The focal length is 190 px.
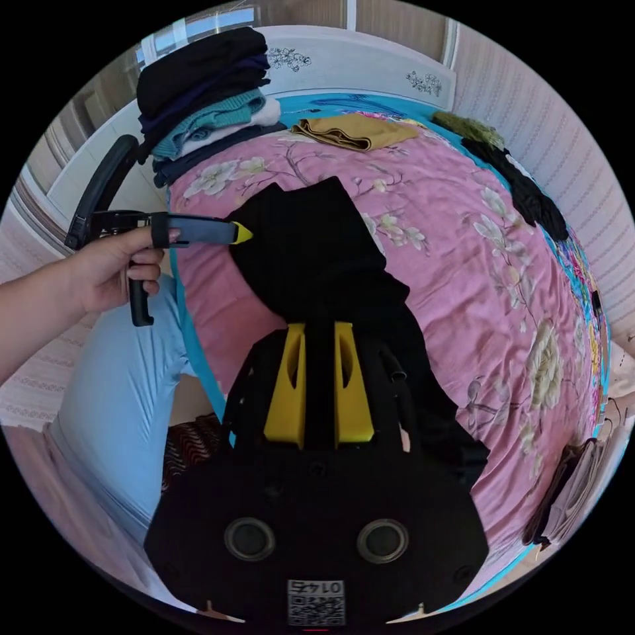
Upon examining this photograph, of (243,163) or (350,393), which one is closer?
(350,393)

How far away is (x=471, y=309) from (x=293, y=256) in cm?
24.0

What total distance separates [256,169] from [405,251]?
30.1cm

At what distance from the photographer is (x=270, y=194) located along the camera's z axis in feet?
0.754

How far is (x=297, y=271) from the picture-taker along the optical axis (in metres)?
0.197

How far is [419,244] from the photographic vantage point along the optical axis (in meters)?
0.218

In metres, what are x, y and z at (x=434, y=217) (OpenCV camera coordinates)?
(0.188, -0.173, 0.237)

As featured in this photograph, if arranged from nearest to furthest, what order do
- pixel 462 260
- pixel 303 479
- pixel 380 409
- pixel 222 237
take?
pixel 303 479 → pixel 380 409 → pixel 222 237 → pixel 462 260

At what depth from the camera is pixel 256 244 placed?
0.211 meters

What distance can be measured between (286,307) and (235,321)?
64 millimetres

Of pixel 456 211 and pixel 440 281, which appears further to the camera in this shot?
pixel 456 211

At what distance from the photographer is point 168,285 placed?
272 mm

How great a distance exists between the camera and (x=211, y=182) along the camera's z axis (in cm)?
26.6

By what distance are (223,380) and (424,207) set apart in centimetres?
38.5

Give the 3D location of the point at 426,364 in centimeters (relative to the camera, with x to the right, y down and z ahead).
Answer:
(11.0, 4.0, 16.8)

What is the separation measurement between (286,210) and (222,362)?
0.684ft

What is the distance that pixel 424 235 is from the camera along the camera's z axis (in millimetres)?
224

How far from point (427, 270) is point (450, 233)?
10.7 cm

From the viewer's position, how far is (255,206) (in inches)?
8.80

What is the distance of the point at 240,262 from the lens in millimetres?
213

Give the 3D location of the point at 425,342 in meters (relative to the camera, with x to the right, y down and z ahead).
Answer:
(0.120, 0.020, 0.187)

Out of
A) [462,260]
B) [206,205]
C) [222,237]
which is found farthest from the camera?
[206,205]

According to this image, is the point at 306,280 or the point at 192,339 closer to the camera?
the point at 306,280
